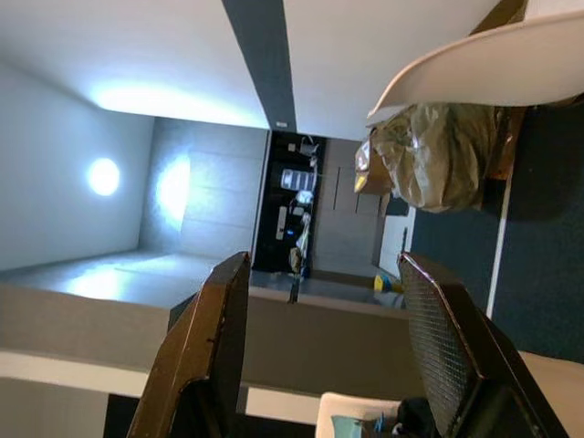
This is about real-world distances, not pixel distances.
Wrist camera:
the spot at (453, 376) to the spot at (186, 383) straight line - 0.053 m
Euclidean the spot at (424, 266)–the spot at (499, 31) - 0.567 m
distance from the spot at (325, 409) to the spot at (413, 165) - 0.957 m
